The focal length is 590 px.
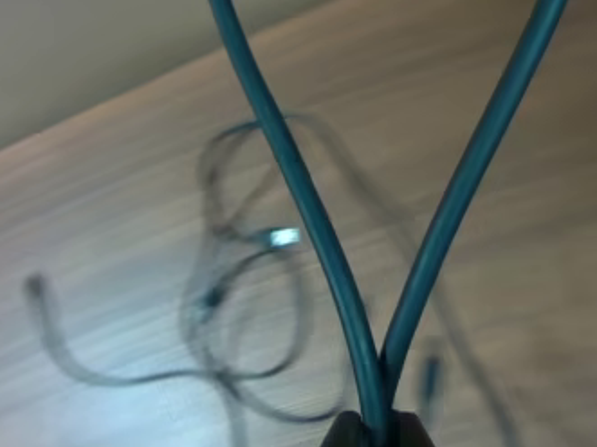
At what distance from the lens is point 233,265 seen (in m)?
0.516

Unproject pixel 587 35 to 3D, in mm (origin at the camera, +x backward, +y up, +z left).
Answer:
(-444, 153, -233)

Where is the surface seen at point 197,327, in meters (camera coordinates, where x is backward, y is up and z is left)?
(-0.514, -0.088, 0.083)

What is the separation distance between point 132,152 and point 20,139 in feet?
0.542

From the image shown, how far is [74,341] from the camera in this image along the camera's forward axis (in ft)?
1.846

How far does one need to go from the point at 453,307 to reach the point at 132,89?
0.398m

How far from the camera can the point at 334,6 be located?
552 millimetres

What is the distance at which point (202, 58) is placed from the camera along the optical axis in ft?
1.964

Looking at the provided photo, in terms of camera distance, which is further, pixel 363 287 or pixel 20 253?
pixel 20 253

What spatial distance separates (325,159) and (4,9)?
296mm

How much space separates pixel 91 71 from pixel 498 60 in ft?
1.304

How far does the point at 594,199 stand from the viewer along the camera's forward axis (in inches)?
16.05

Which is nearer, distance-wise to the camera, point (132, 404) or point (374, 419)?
point (374, 419)

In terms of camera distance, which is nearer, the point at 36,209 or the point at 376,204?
the point at 376,204

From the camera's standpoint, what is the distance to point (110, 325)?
1.811ft

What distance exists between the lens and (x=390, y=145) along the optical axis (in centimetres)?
48.9

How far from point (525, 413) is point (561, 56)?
280mm

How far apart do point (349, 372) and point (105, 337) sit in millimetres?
233

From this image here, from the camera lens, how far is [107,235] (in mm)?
583

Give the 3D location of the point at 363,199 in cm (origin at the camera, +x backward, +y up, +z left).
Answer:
(-48.4, 2.0, -5.5)

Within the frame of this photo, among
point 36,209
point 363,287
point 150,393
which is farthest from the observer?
point 36,209

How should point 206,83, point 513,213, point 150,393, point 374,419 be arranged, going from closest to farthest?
point 374,419
point 513,213
point 150,393
point 206,83

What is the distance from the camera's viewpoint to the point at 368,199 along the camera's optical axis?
48.2 cm
